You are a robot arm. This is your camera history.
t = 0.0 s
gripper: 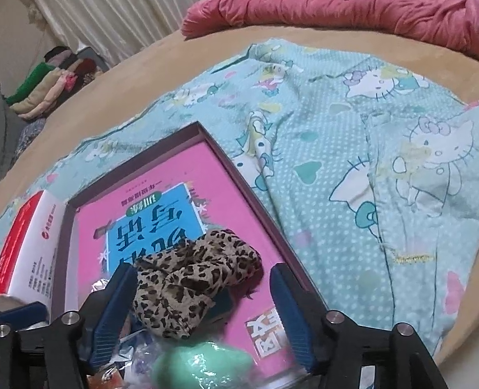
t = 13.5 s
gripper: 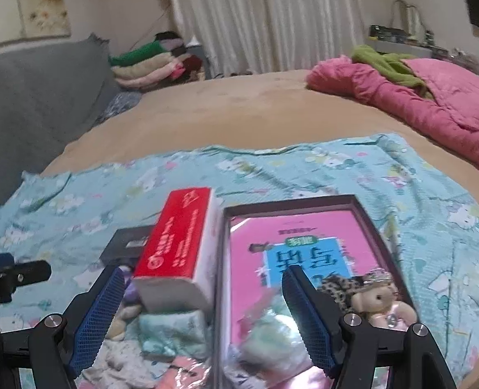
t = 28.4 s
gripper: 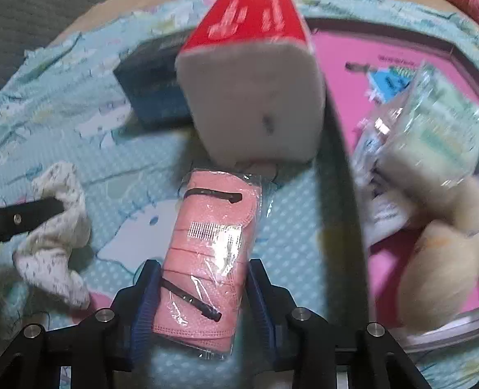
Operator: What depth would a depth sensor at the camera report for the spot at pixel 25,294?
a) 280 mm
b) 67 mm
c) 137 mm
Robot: c) 137 mm
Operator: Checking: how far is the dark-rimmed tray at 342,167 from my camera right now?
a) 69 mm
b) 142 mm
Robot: b) 142 mm
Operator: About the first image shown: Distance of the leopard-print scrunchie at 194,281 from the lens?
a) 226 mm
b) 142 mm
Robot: b) 142 mm
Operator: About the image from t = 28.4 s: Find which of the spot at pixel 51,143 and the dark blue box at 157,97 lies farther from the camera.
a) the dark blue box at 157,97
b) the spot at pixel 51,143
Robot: b) the spot at pixel 51,143
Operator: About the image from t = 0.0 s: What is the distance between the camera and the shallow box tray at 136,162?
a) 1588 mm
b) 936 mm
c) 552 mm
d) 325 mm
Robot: d) 325 mm
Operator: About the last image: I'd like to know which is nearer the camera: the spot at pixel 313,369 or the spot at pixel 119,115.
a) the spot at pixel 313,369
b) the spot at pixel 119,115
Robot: a) the spot at pixel 313,369
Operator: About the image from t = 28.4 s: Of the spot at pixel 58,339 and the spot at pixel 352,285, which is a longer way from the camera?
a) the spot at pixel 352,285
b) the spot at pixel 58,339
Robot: a) the spot at pixel 352,285
